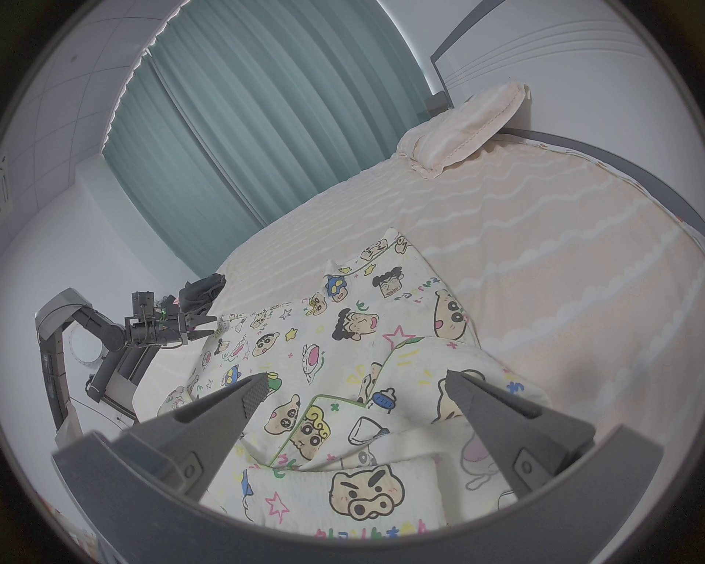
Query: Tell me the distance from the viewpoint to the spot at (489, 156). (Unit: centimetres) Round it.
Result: Approximately 37 cm.
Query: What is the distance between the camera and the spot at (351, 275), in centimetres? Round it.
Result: Approximately 30 cm.
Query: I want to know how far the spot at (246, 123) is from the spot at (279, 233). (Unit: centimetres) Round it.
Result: Approximately 109 cm.
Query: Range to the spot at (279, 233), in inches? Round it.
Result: Approximately 36 in.
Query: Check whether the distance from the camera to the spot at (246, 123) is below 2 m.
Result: Yes.
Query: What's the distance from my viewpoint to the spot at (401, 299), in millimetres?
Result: Approximately 189 mm.
